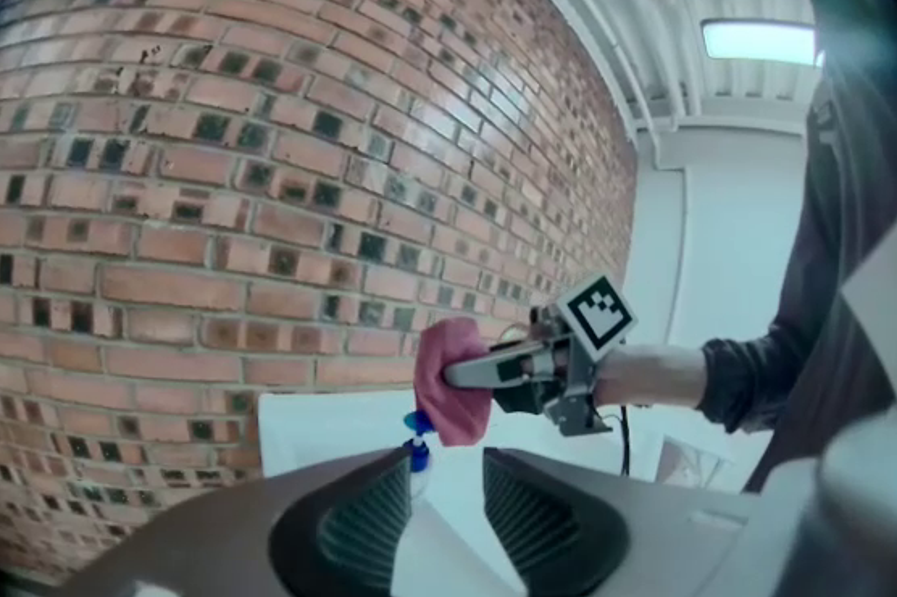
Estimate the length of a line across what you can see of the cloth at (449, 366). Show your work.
Actual size ~ 13.3 cm
Edge pixels: (444, 320), (460, 445)
Size in pixels = sqrt((460 - 444)**2 + (445 - 320)**2) = 126 px
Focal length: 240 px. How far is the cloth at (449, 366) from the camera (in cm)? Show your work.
Depth = focal length * actual size / size in pixels = 240 * 13.3 / 126 = 25.3 cm
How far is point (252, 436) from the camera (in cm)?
36.5
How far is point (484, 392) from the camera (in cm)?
23.9
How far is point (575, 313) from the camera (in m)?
0.195
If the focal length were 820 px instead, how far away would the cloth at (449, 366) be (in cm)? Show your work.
Depth = focal length * actual size / size in pixels = 820 * 13.3 / 126 = 86.6 cm
